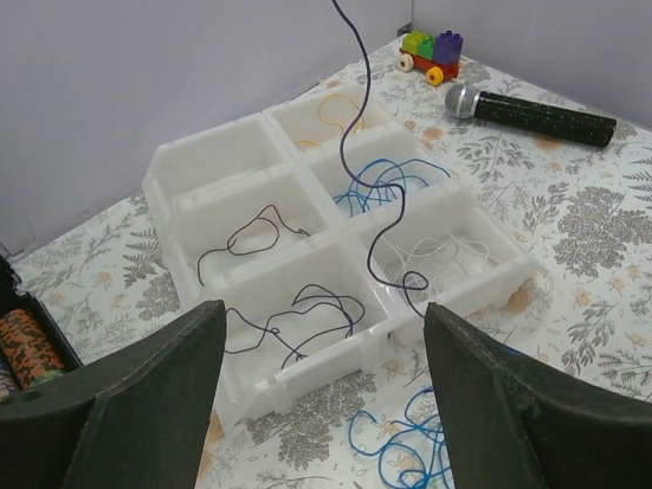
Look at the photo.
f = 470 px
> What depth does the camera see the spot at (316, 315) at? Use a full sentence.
The spot at (316, 315) appears at a camera distance of 494 millimeters.
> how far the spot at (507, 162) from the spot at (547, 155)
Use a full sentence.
The estimated distance from the spot at (547, 155) to the spot at (507, 162) is 59 millimeters.
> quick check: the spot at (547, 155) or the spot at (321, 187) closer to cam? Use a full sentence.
In this photo, of the spot at (547, 155) and the spot at (321, 187), the one closer to the camera is the spot at (321, 187).
